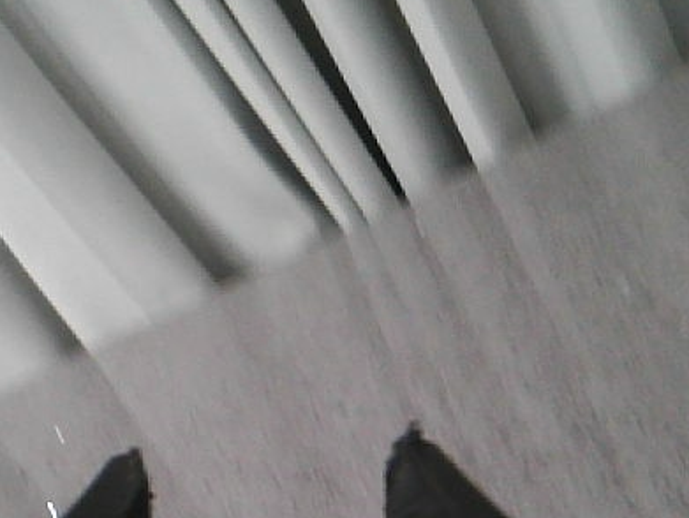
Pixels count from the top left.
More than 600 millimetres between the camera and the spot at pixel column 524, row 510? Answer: No.
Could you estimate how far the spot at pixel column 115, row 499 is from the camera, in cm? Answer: About 9.4 centimetres.
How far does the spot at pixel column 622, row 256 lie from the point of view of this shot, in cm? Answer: About 45.0 centimetres.
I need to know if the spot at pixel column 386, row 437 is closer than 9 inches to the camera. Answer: No.
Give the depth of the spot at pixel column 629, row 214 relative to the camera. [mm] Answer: About 484 millimetres.
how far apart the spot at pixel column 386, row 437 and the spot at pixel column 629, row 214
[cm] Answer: About 18.7 centimetres.
